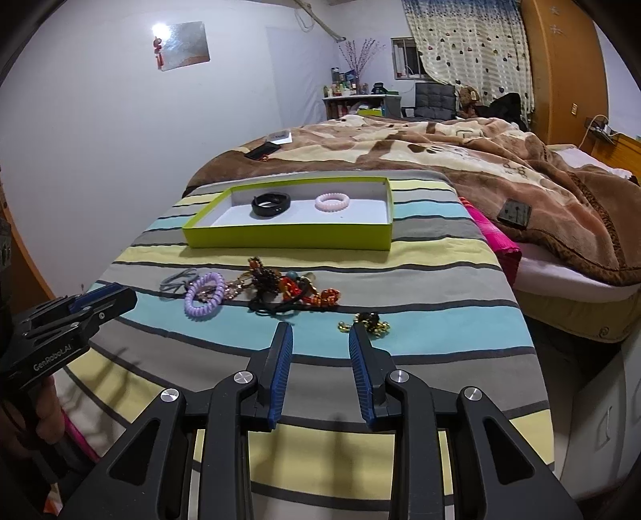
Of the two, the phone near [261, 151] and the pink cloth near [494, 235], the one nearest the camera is the pink cloth.
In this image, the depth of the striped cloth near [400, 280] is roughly 223 mm.
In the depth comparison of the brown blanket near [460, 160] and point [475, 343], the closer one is point [475, 343].
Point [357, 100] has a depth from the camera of 2189 mm.
